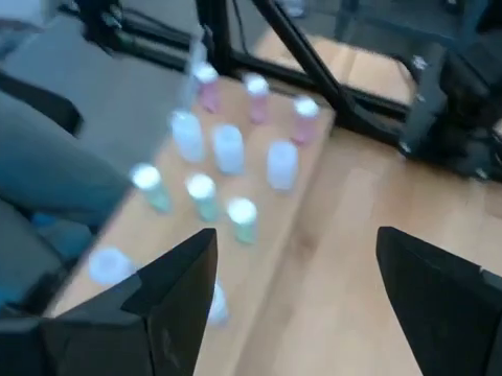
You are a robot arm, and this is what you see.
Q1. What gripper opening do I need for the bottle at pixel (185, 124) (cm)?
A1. approx. 3.5 cm

